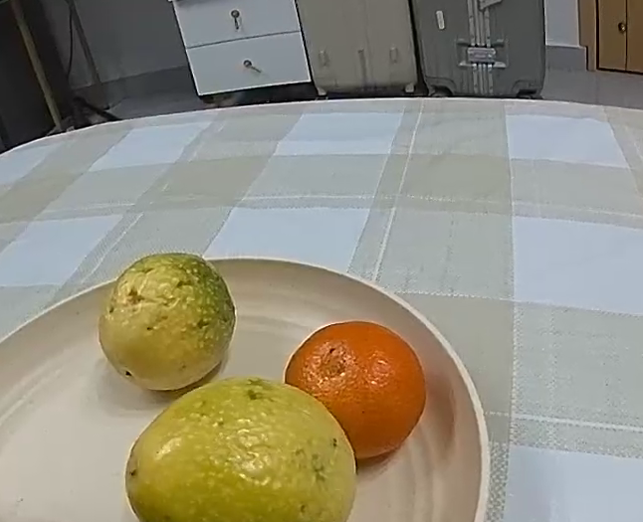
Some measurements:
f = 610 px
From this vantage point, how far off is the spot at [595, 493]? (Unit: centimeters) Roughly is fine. It's roughly 16 cm from the lens.
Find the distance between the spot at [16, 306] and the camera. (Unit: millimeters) Close to 300 mm.
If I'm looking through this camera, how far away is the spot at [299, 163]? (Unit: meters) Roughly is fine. Looks like 0.39 m.
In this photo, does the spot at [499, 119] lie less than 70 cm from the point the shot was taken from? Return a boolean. True
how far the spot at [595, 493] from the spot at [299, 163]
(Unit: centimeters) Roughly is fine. About 28 cm apart.
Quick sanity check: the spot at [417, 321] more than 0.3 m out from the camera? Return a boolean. False
